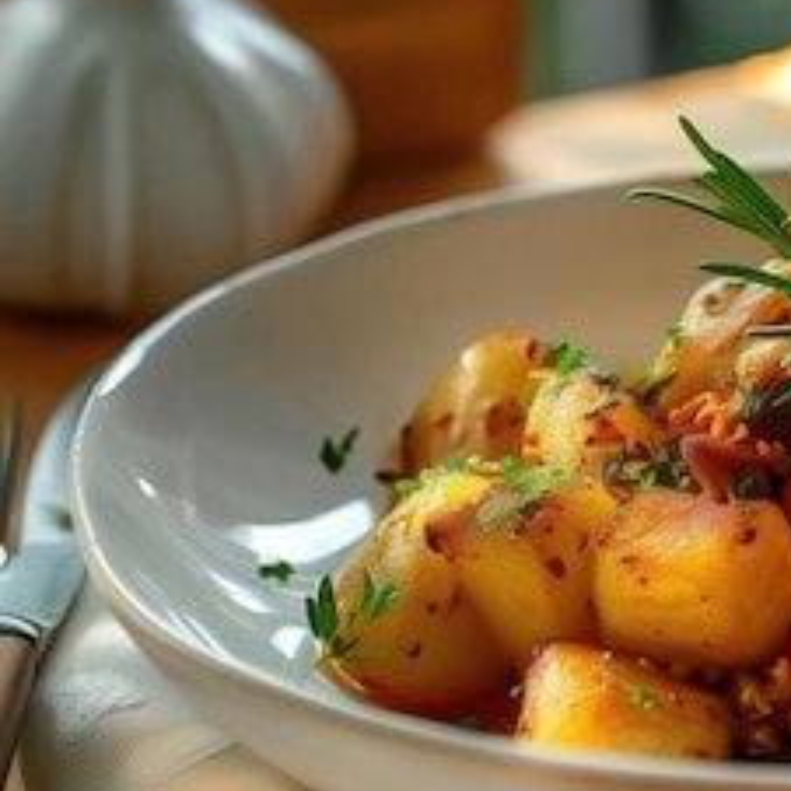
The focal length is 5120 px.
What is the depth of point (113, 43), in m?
0.919
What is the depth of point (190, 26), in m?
0.927
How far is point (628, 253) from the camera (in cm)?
86.5
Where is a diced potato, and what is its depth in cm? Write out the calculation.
Location: (418, 614)
Opposite edges: (411, 491), (421, 712)
Size in pixels = √((421 - 411)² + (712 - 491)²) = 221 px
Real size ≈ 3.2 cm
Depth = focal length × real size / size in pixels = 5120 × 3.2 / 221 = 74.1 cm
